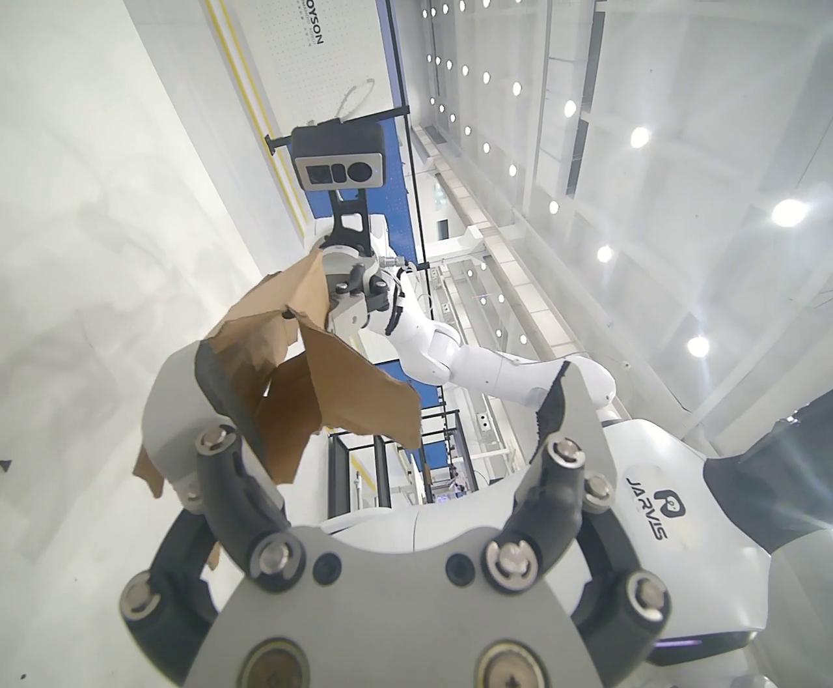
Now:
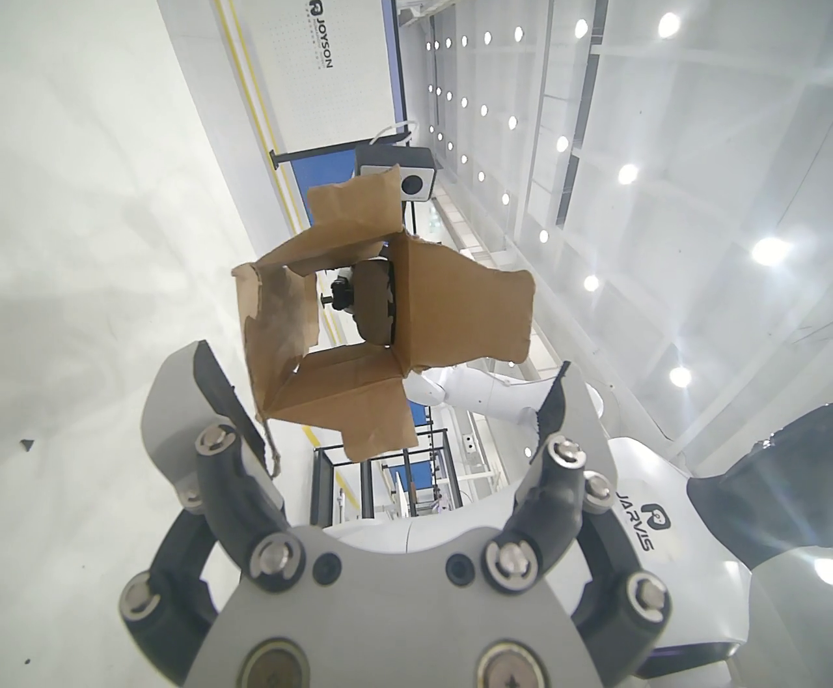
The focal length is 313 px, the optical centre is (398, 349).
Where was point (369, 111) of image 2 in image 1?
[364, 86]
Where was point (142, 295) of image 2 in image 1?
[120, 301]
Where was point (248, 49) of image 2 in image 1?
[236, 32]
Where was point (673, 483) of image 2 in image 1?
[689, 466]
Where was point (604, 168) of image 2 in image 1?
[615, 132]
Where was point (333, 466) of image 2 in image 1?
[348, 450]
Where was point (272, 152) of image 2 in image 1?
[267, 137]
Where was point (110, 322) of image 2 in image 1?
[87, 332]
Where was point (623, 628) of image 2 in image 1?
on the gripper
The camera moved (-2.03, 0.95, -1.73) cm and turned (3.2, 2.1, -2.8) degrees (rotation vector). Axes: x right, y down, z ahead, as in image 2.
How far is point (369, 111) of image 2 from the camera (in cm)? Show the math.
In image 1: (364, 86)
Lens distortion: too large to triangulate
Depth by eye ≈ 243.8 cm
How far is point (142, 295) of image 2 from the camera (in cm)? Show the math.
In image 1: (120, 301)
Lens distortion: too large to triangulate
Depth by eye ≈ 28.1 cm
